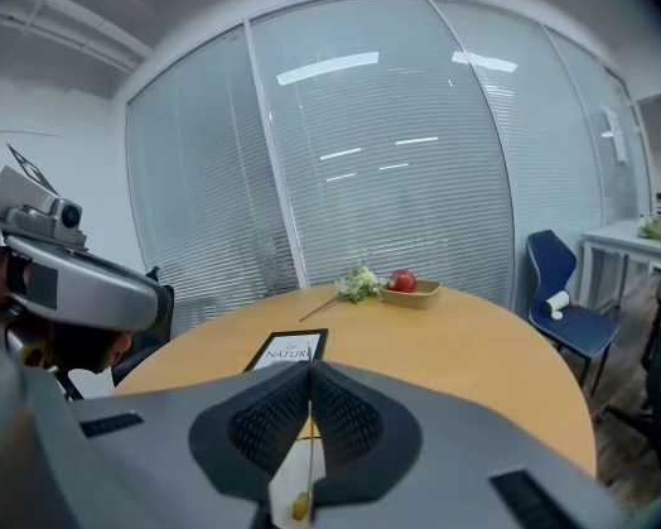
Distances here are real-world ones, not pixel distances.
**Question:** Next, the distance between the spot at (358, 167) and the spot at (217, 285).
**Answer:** ~949 millimetres

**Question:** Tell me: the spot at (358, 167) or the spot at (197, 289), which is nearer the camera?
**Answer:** The spot at (358, 167)

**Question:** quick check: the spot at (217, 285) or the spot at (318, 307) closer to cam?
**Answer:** The spot at (318, 307)

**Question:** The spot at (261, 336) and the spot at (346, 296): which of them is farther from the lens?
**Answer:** The spot at (346, 296)

